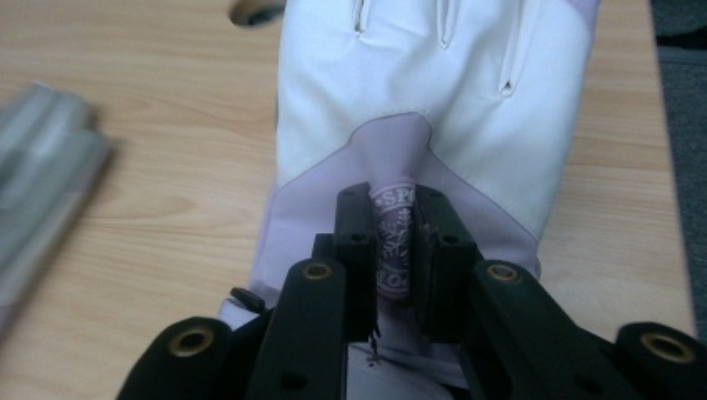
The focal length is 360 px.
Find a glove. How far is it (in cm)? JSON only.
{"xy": [431, 87], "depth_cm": 10.2}
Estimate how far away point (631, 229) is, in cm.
15.2
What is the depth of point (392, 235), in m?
0.090
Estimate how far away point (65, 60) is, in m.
0.278
